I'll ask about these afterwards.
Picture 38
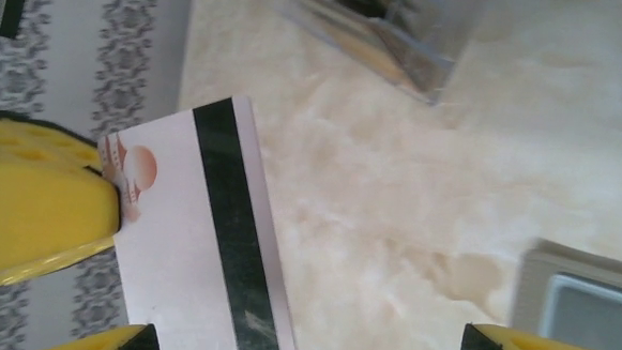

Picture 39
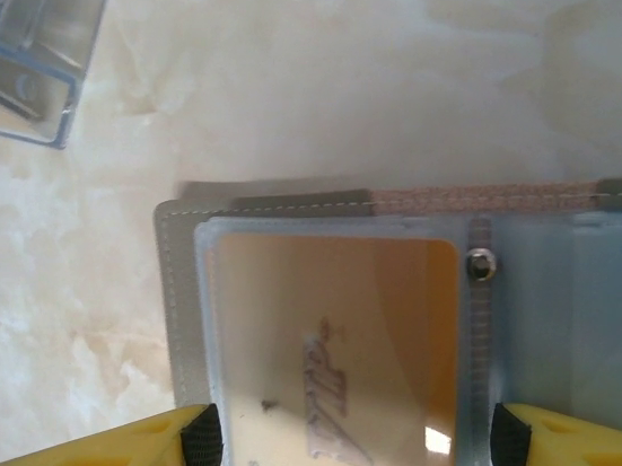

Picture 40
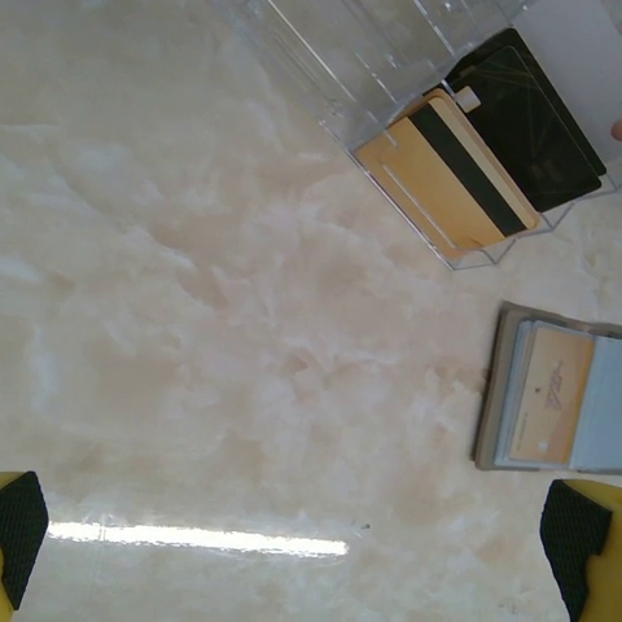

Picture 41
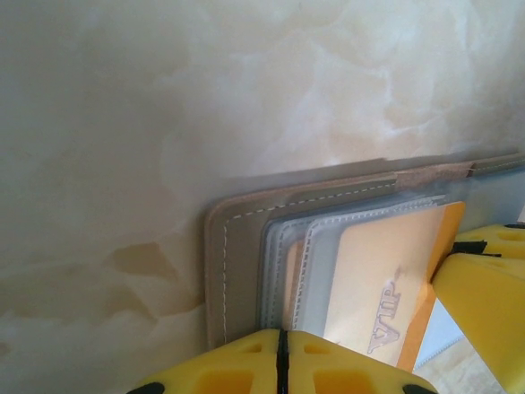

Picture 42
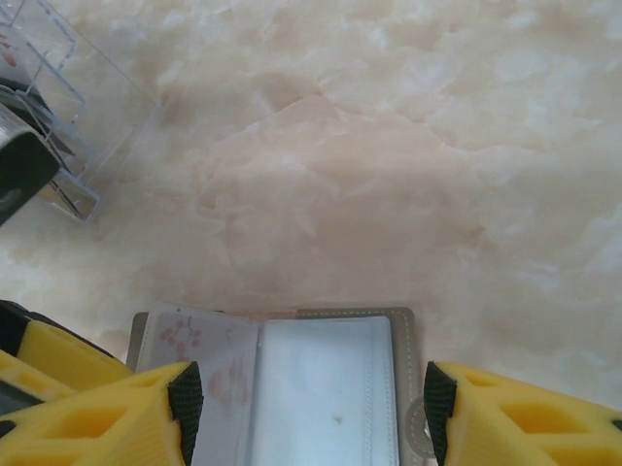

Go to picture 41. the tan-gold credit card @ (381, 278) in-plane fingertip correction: 0.03 m to the right, then 0.01 m up
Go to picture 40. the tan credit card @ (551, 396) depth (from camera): 0.34 m
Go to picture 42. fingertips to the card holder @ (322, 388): 0.00 m to the right, then 0.07 m down, then 0.06 m forward
